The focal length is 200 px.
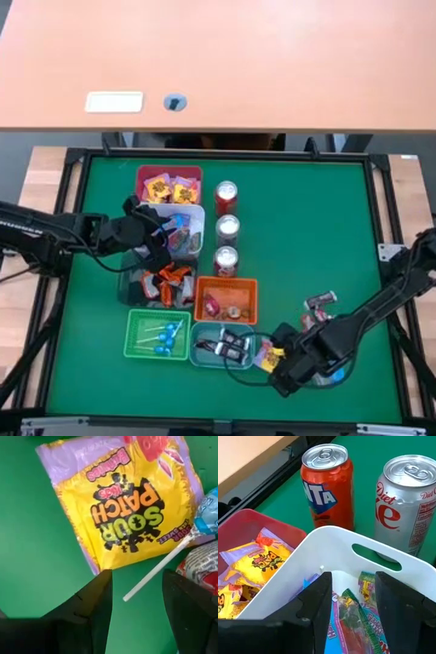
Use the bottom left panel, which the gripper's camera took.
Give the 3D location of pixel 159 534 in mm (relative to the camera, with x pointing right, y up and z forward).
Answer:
(28, 6, 106)

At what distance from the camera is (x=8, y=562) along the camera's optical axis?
0.155 meters

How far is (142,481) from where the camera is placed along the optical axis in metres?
0.098

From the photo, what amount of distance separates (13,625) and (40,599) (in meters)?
0.130

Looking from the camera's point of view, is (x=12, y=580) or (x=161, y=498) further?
(x=12, y=580)

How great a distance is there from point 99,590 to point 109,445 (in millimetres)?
72

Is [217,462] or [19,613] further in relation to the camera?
[19,613]

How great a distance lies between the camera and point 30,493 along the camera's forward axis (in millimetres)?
130

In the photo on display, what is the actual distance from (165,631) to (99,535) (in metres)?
0.081

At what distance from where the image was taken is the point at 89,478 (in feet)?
0.351

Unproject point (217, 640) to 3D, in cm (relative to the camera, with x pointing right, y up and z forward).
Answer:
(3.4, -3.0, 5.9)

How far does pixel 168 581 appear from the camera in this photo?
96mm

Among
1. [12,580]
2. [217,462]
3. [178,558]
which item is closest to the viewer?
[217,462]

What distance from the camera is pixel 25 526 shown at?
14.0cm

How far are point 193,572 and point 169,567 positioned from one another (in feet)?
0.083

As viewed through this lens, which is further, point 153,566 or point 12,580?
point 12,580

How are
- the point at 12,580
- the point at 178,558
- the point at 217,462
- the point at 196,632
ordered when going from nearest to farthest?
the point at 196,632 → the point at 217,462 → the point at 178,558 → the point at 12,580

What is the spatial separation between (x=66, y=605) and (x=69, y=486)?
0.071 m

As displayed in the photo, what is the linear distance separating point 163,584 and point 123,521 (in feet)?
0.132

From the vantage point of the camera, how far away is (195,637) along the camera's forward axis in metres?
0.072

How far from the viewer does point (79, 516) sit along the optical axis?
11.5cm

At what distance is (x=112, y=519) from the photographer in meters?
0.108

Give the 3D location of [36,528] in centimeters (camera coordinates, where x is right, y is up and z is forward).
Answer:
(-4.9, 1.1, 13.7)
